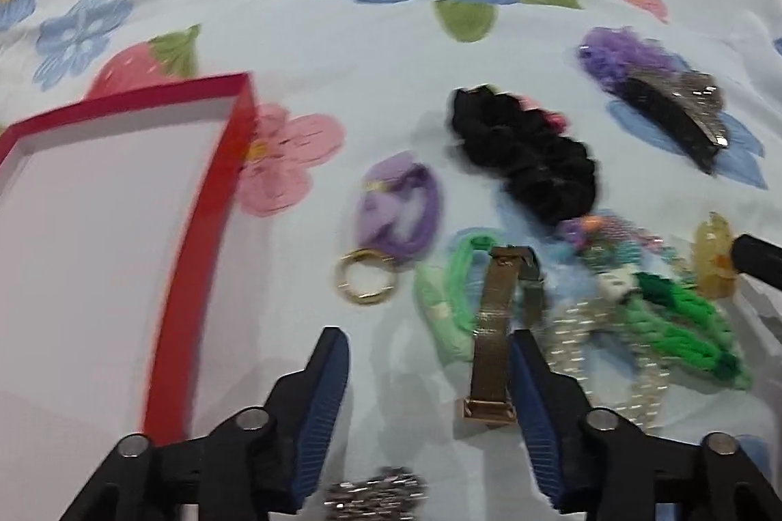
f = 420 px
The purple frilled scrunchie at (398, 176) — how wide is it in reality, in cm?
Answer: ~4 centimeters
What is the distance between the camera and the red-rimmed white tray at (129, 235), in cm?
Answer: ~17 centimeters
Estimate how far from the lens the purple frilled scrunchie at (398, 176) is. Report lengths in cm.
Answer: ~18 centimeters
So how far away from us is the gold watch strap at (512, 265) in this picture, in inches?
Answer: ~6 inches
